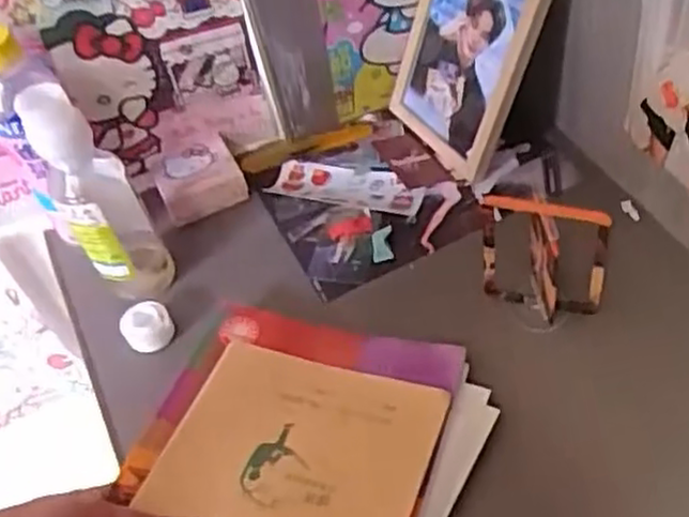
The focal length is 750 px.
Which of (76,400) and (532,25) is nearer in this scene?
(532,25)

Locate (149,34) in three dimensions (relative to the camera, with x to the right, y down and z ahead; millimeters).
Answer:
(-155, -185, 669)

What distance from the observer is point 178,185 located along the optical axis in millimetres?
735

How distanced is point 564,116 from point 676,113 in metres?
0.16

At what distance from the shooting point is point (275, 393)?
0.59 m

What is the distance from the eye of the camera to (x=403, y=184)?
73.5 cm

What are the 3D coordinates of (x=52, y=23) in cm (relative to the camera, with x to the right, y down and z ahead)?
(-21.9, -18.2, 64.0)

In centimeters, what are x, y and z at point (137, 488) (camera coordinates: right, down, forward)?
(-13.9, 16.0, 55.4)

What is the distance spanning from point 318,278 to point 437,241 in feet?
0.38

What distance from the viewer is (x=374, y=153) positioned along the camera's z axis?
0.76 m

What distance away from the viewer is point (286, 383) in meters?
0.60

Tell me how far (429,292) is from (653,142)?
0.768ft

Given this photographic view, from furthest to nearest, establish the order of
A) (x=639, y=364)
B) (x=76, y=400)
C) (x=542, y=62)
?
1. (x=76, y=400)
2. (x=542, y=62)
3. (x=639, y=364)

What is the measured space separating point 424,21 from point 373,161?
0.14 metres

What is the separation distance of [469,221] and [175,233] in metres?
0.27

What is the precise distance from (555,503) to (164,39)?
50.5 cm

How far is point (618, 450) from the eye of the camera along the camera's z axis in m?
0.59

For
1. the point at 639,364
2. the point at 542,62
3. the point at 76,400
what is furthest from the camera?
the point at 76,400

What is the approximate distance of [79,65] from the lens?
26.48 inches

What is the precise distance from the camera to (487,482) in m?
0.62

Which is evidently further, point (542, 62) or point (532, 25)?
point (542, 62)

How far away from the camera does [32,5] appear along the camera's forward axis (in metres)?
0.62
